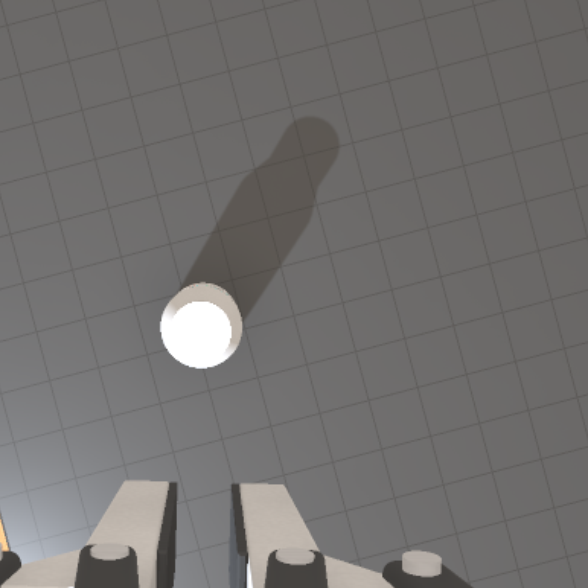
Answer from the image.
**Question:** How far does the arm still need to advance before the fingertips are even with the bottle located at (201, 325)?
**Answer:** Approx. 28.5 cm.

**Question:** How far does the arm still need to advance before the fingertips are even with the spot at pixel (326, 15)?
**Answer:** Approx. 38.7 cm.

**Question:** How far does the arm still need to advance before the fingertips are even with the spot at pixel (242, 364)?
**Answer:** Approx. 38.7 cm.

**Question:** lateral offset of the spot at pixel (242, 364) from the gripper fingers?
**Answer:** Maybe 2.1 cm right.

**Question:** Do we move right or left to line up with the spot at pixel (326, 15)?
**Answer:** The spot at pixel (326, 15)? right.

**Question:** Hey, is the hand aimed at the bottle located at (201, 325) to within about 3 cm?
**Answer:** yep

